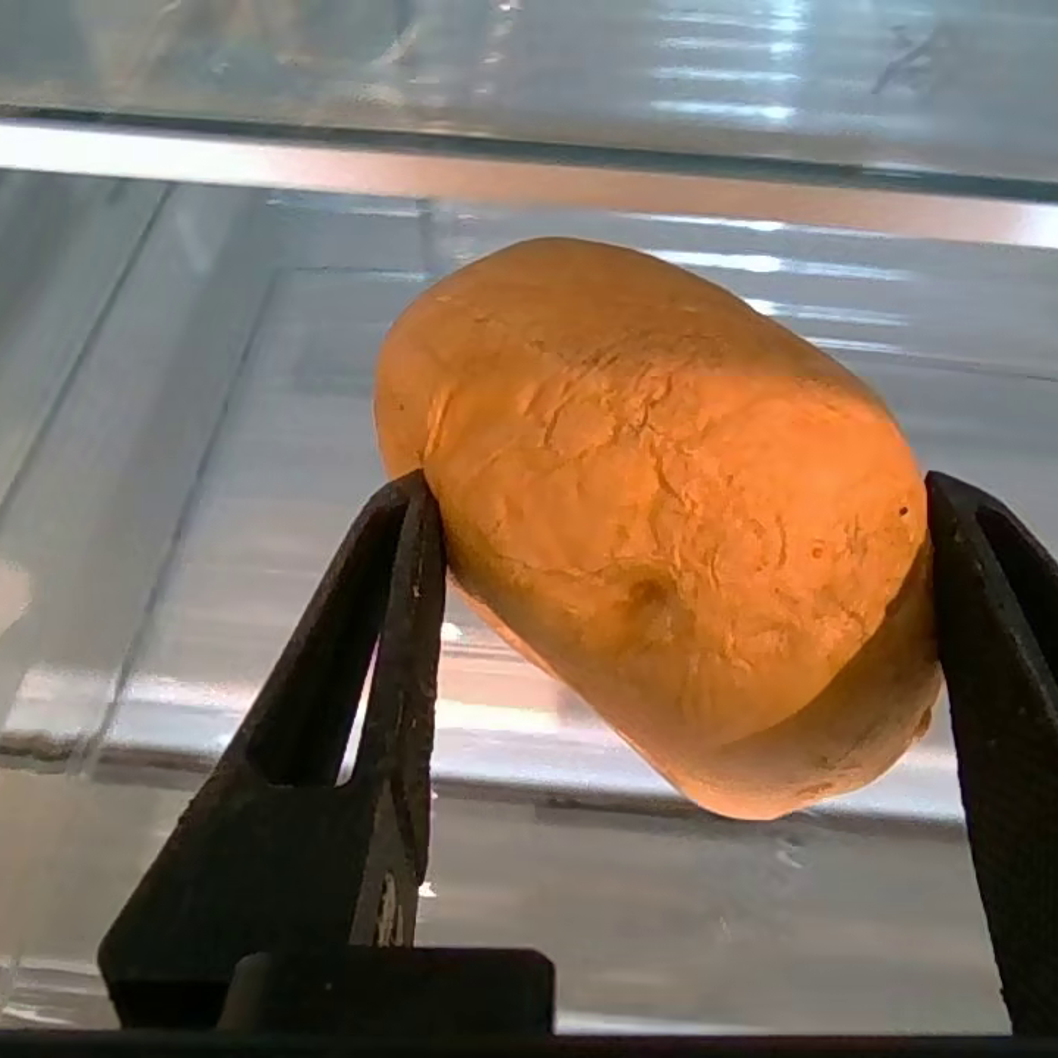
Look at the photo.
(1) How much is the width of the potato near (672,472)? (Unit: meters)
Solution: 0.051 meters
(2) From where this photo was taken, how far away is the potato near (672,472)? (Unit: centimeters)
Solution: 10.3 centimeters
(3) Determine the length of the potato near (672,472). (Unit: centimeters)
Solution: 8.3 centimeters
